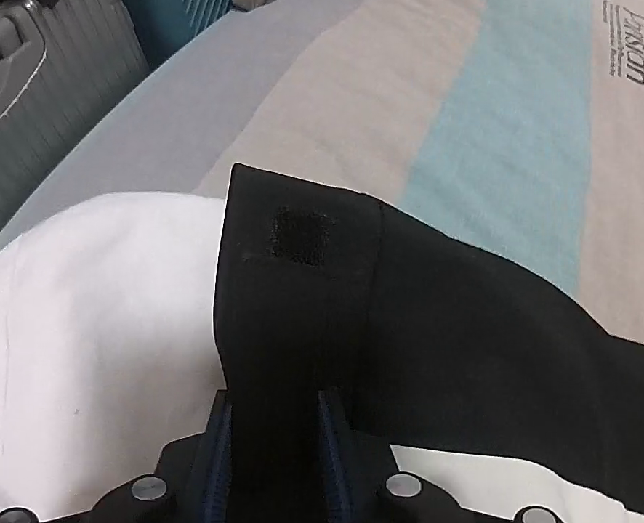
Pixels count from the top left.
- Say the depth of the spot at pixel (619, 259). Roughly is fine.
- 0.29 m
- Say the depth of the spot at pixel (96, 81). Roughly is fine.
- 0.43 m
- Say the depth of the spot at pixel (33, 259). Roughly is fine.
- 0.13 m
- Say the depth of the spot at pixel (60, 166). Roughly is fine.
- 0.38 m
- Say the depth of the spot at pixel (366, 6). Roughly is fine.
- 0.48 m
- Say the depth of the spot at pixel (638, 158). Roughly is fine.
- 0.35 m
